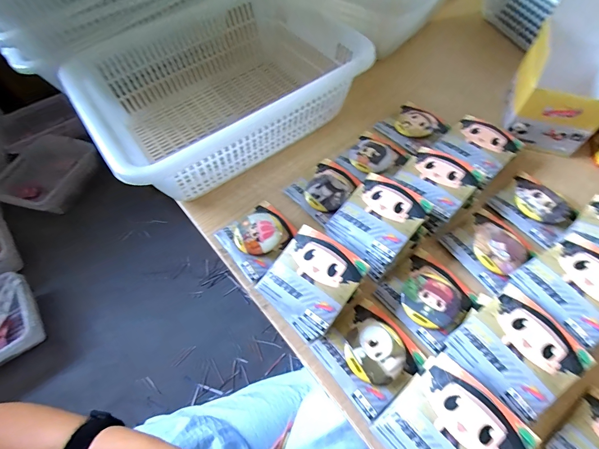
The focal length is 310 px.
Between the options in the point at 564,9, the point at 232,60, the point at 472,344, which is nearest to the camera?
the point at 472,344

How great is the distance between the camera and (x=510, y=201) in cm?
38.9

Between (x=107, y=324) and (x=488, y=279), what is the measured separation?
3.792 feet

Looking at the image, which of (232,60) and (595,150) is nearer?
(595,150)

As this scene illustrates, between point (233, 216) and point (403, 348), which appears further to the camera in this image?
point (233, 216)

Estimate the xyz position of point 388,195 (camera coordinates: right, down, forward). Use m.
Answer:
(0.101, -0.032, 0.356)

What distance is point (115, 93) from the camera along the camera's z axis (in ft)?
1.596

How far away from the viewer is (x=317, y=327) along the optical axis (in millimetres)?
299

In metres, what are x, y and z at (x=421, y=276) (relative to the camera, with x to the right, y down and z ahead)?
(0.132, 0.057, 0.340)

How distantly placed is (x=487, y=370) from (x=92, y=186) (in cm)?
143.1

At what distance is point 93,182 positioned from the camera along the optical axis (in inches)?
49.35

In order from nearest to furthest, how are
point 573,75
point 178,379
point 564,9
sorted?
point 564,9, point 573,75, point 178,379

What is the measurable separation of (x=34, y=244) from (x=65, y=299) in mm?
510

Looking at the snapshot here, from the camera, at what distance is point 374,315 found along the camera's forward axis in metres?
0.328

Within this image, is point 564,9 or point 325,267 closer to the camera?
point 325,267

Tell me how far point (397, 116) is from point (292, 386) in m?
0.448

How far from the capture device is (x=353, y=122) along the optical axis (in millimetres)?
477

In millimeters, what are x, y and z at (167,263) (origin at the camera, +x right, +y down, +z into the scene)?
(-503, 148, 1195)

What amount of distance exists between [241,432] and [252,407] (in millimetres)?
39

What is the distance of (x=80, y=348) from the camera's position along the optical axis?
3.356 ft

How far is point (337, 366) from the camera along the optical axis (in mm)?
302

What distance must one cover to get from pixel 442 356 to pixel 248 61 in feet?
1.752

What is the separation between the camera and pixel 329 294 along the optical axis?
0.305m
